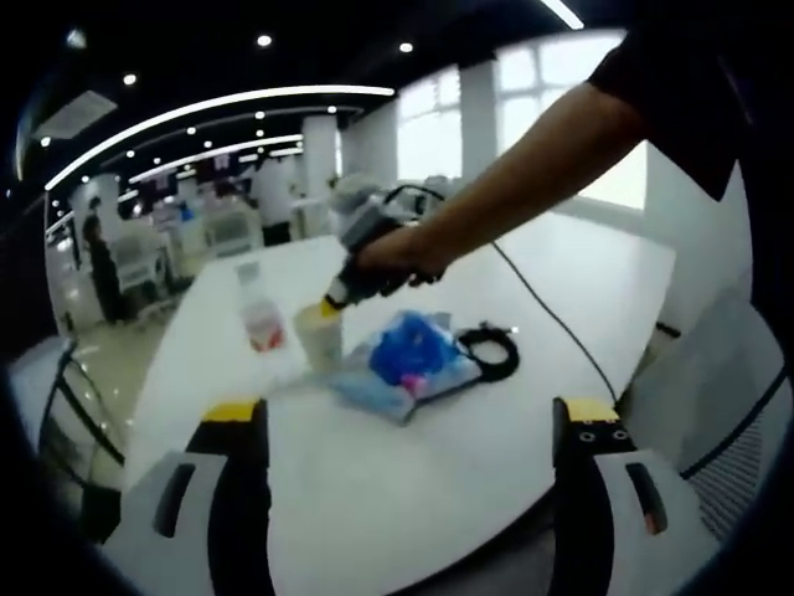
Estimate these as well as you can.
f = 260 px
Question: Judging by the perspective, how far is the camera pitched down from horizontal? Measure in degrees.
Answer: 27 deg

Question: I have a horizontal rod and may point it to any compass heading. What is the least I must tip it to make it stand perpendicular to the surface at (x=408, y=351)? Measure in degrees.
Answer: 80 deg

